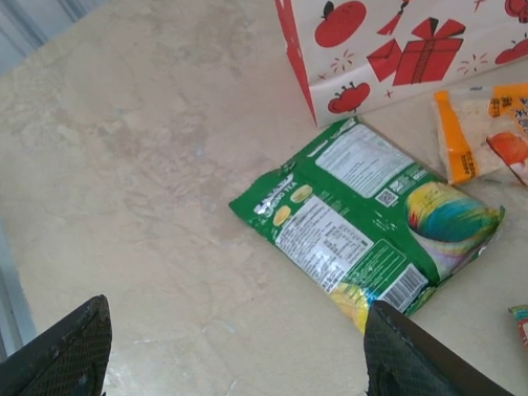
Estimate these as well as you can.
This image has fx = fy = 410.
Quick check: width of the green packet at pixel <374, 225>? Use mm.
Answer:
150 millimeters
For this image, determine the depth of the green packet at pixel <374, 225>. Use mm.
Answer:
288 millimeters
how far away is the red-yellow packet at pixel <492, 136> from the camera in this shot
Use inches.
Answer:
12.2 inches
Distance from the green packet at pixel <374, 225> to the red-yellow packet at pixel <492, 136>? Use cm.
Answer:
11.8 centimeters
